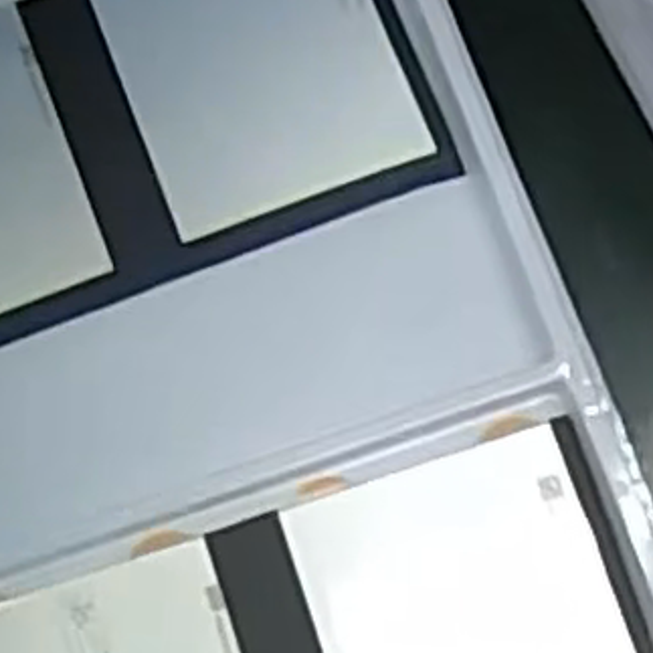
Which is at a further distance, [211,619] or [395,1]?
[395,1]

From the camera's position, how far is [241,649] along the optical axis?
34.5 cm

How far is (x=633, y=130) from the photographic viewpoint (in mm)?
404

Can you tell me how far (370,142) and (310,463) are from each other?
11.7 cm

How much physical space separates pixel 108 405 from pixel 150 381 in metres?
0.01

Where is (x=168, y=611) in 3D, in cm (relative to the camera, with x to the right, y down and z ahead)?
(-4.0, 7.2, 34.6)

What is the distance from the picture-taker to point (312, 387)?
364 mm

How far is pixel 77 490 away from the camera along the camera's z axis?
35.5 cm

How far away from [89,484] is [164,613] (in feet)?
0.13

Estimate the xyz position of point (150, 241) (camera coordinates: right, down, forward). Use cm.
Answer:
(-4.7, -2.3, 37.0)

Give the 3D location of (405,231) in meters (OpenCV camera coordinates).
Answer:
(0.021, -0.026, 0.373)

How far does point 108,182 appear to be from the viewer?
373mm

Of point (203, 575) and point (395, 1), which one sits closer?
point (203, 575)

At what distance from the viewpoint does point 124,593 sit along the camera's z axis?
34.6cm

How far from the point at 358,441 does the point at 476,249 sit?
2.37 inches

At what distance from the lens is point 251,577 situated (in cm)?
34.9

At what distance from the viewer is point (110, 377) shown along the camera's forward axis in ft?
1.19

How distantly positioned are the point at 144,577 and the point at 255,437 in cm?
4.6

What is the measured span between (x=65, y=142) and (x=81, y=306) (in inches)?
1.83

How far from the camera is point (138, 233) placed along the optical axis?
371 mm
